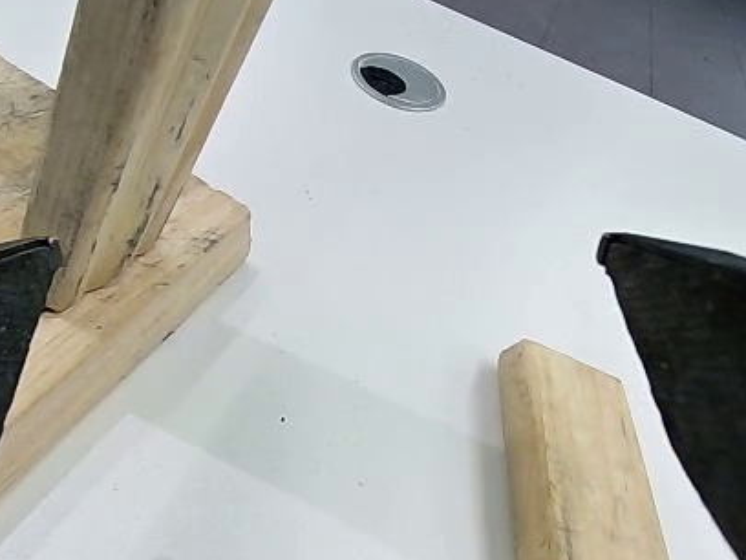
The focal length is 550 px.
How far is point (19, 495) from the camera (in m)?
0.136
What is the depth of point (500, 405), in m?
0.189
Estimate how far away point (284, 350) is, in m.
0.183
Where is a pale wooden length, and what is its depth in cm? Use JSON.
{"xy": [591, 553], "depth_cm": 13.9}
